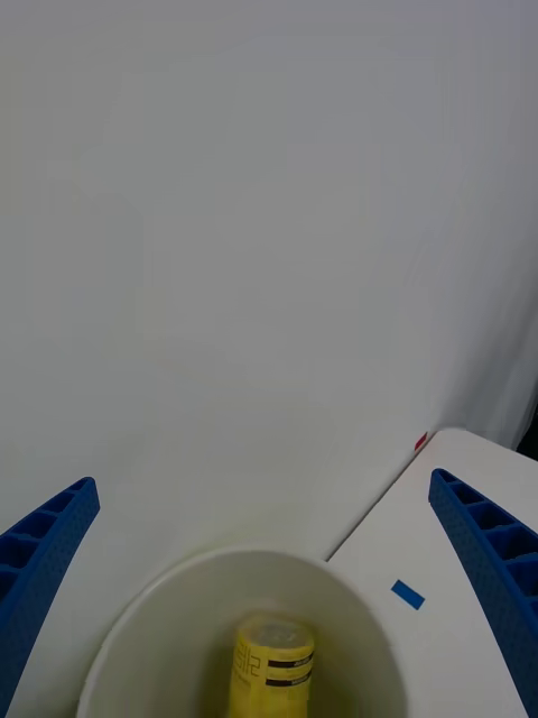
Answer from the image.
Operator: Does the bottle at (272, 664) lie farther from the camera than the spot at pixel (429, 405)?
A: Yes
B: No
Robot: B
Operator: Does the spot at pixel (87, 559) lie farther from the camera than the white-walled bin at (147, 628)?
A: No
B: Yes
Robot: A
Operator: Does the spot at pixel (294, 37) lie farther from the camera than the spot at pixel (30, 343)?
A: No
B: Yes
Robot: B
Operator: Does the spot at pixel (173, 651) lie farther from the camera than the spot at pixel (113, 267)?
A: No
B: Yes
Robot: B
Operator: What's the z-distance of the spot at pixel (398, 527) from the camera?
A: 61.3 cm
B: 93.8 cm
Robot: A
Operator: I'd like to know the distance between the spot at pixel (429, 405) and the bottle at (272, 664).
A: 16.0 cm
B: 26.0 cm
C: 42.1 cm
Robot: C
